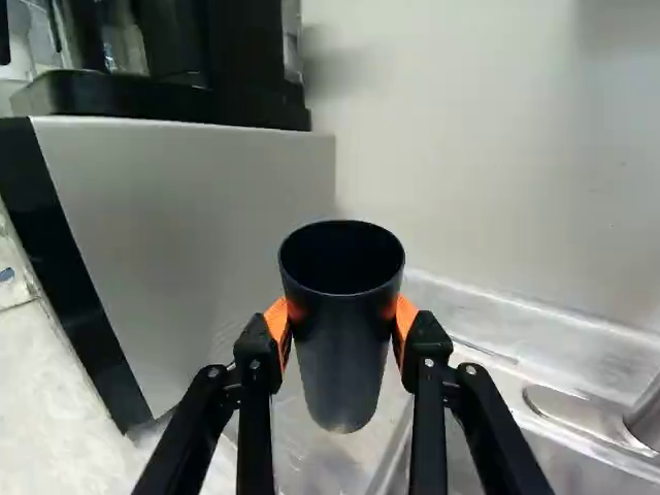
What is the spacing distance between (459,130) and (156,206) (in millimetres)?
402

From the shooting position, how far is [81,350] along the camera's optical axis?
0.196 metres

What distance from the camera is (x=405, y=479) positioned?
24.5 centimetres

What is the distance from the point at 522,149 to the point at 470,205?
3.85 inches

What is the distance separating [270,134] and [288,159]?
4.0cm

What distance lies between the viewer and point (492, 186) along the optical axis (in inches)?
14.57

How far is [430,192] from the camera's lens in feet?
1.380

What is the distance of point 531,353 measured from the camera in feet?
1.267

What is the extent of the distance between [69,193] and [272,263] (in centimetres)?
21.4

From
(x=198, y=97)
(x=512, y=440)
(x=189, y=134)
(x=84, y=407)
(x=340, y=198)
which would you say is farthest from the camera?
(x=340, y=198)

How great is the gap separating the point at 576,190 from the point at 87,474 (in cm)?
65.5

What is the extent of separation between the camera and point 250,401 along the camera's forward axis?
0.106 metres

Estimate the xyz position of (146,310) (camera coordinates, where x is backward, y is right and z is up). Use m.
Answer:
(-0.230, -0.181, -0.051)

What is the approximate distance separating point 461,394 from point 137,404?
0.306 m

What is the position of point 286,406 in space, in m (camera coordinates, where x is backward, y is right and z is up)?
(-0.314, -0.068, -0.191)

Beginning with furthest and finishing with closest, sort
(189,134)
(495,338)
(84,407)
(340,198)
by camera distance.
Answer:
(340,198)
(495,338)
(84,407)
(189,134)

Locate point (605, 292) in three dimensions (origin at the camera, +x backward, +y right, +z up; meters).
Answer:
(-0.336, 0.372, -0.050)

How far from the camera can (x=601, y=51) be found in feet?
0.873

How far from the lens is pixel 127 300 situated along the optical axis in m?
0.214

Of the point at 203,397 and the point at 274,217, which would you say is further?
the point at 274,217

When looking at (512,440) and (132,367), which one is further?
(132,367)

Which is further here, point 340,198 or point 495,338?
point 340,198

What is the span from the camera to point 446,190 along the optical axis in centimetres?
40.7
